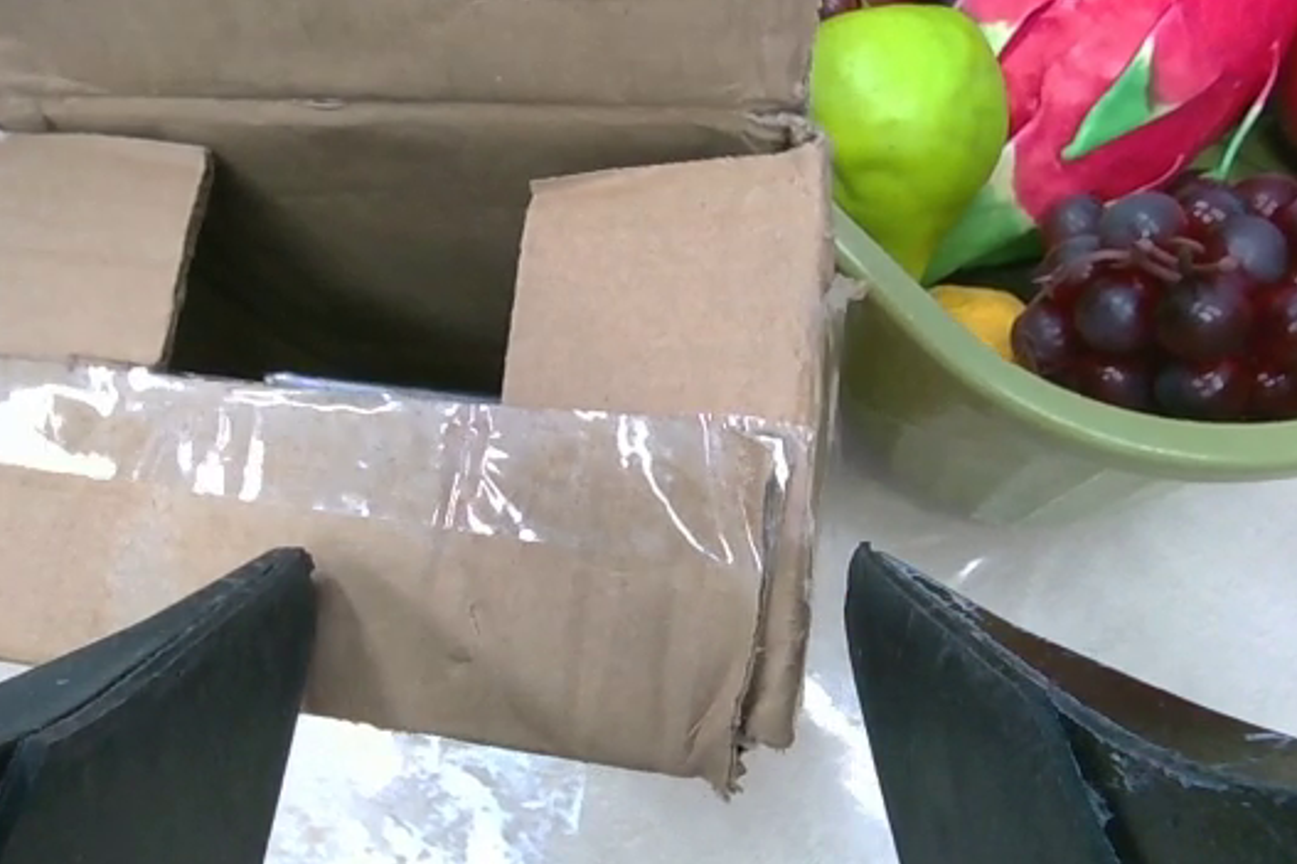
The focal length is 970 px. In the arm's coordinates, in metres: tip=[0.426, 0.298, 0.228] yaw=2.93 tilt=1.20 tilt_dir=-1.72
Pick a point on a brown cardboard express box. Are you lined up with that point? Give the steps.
Brown cardboard express box: at (291, 94)
Spot straight below the gripper: (579, 572)
Offset right in the picture: about -0.050 m
Offset up in the picture: about 0.083 m
Picture right, in the arm's axes = (cos(yaw), sin(yaw)) = (cos(2.93), sin(2.93)) = (-0.978, 0.210)
Picture up, in the arm's axes = (-sin(yaw), cos(yaw)) = (-0.210, -0.978)
Move = offset right * picture right + offset up * picture up = -0.050 * (-0.978, 0.210) + 0.083 * (-0.210, -0.978) = (0.031, -0.092) m
Goal = tip + move = (0.426, 0.298) + (0.031, -0.092) = (0.457, 0.206) m
Distance to move = sqrt(0.031^2 + (-0.092)^2) = 0.097 m
Lined up (within 0.02 m)? 0.097 >= 0.02, so no
